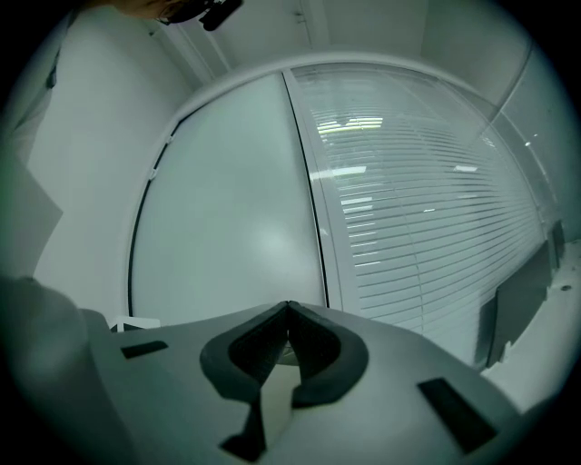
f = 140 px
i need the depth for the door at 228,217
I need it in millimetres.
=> 354 millimetres
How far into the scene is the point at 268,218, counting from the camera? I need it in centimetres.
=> 32.6 centimetres
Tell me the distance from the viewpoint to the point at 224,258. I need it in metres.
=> 0.326 metres
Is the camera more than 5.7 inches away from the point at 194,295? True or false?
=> true
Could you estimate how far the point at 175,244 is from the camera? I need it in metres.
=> 0.381 metres
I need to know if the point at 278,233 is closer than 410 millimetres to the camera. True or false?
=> true
